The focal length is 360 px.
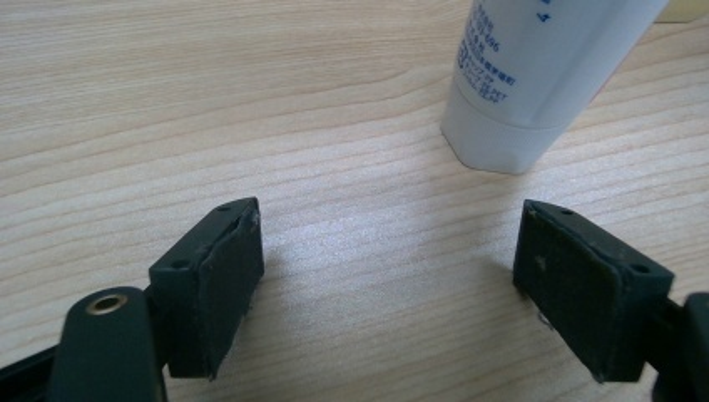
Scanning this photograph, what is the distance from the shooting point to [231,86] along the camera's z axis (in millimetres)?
138

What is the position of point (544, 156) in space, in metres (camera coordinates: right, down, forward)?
(0.065, -0.015, 0.123)

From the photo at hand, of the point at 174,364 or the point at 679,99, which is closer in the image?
the point at 174,364

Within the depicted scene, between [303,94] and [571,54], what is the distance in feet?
0.292

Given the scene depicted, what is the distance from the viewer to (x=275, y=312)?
98mm

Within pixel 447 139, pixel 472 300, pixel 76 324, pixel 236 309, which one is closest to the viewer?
pixel 76 324

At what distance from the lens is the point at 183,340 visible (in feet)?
0.208

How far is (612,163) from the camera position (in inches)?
4.80

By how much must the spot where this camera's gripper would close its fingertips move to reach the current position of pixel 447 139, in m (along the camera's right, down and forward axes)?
(0.022, -0.028, 0.013)

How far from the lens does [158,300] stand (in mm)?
62

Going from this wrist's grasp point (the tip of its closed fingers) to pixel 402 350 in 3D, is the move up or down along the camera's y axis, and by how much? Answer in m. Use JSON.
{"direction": "down", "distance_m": 0.032}

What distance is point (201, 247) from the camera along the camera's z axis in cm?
6.7

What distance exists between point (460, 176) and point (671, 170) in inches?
2.82

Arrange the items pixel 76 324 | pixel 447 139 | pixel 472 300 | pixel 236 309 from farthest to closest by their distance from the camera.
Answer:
pixel 447 139, pixel 472 300, pixel 236 309, pixel 76 324

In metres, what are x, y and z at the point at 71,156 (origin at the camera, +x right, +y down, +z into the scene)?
(-0.096, -0.015, 0.122)

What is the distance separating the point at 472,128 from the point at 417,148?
22mm

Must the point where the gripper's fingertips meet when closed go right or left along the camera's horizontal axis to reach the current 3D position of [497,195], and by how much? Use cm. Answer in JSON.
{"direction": "right", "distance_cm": 3.6}

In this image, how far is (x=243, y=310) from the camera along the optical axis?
79 millimetres

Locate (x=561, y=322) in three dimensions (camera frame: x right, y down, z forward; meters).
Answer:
(0.043, 0.025, 0.074)

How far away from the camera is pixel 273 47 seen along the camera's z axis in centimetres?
14.9

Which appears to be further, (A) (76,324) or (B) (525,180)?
(B) (525,180)

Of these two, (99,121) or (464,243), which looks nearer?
(464,243)

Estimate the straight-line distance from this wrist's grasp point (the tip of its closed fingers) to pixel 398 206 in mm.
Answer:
6

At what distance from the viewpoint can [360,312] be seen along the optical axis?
0.321 feet

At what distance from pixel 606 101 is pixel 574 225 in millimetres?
90

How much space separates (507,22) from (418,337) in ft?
0.256

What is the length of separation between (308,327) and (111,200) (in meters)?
0.075
